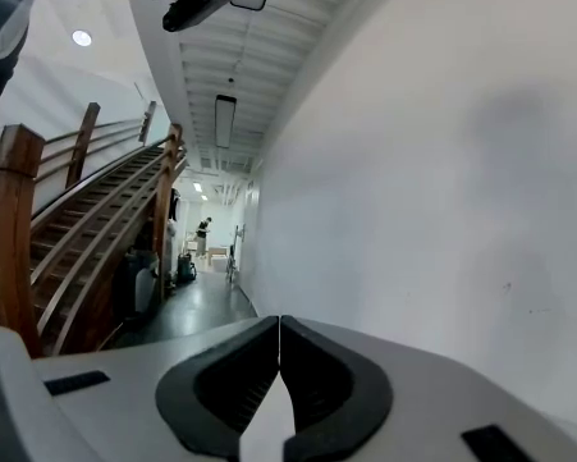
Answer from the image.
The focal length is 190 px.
lens-to-spot at (201, 266) distance - 3.74 m
d(the spot at (225, 252), the spot at (305, 74)) - 3.39 m
the spot at (225, 252) depth beyond the spot at (305, 74) - 2.56 m
the spot at (161, 236) distance from the spot at (195, 188) - 1.73 m
the spot at (390, 79) camera range - 0.52 m
farther one between the spot at (161, 236) and the spot at (319, 160) - the spot at (161, 236)
